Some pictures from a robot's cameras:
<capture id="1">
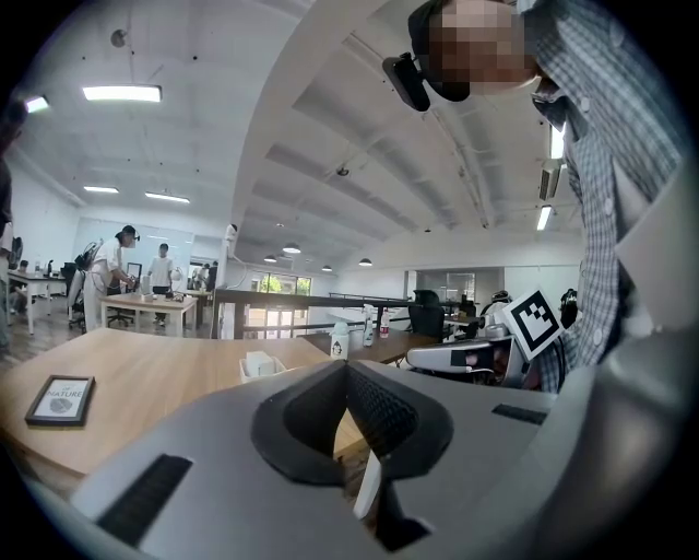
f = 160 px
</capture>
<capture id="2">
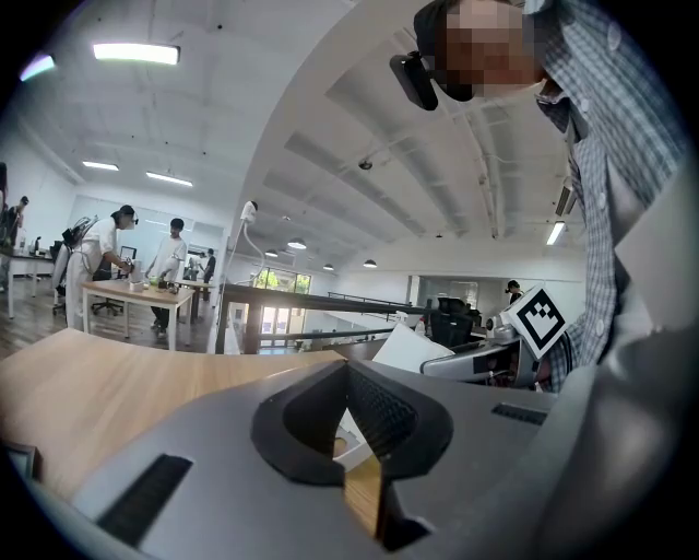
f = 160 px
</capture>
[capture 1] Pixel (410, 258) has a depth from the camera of 5.5 m.
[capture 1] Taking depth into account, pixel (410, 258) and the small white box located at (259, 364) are 5.8 m apart.
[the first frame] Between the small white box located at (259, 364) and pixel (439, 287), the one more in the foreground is the small white box located at (259, 364).
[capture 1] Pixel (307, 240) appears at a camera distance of 6.2 m.
